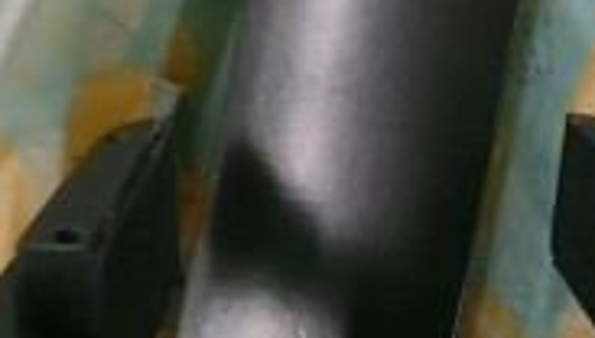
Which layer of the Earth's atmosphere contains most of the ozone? The stratosphere.
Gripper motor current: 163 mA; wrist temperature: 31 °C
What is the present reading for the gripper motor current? The gripper motor current is 163 mA.
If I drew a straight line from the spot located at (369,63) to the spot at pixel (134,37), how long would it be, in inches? 2.4
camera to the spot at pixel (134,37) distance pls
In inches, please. 5.7
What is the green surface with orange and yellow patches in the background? It appears to be a patterned covering, possibly a cloth or plastic sheet.
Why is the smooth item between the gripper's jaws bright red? It is not bright red; it is dark grey to black with a pale sheen.
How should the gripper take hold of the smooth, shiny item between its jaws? Close evenly on both sides, gently but firmly.
